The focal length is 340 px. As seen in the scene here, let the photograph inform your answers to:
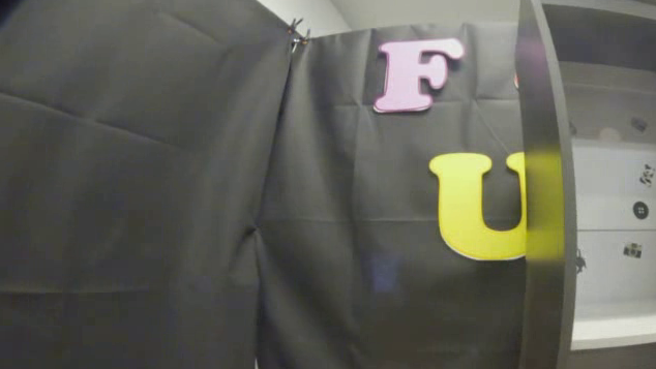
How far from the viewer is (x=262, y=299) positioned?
1007 millimetres

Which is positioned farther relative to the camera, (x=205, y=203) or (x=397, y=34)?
(x=397, y=34)

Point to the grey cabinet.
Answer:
(542, 259)

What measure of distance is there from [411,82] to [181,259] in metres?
0.945

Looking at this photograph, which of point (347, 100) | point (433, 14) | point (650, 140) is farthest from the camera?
point (433, 14)

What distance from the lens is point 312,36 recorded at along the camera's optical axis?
53.91 inches

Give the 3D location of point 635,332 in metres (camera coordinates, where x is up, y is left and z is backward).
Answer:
(-0.214, -0.386, -0.245)

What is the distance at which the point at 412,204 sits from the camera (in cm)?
92.2

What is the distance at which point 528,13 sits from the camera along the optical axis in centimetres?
44.7

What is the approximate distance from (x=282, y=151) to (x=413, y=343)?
81.6 cm

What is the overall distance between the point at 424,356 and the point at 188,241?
2.466ft

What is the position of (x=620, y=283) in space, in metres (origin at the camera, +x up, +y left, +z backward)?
(-0.229, -0.604, -0.463)

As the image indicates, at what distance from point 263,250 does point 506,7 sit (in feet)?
8.944

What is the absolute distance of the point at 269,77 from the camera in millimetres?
1207

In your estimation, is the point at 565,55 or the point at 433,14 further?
the point at 433,14

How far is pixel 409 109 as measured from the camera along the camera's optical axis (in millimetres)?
1037

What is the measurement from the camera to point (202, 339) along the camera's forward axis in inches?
31.18

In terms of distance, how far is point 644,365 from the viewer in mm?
352
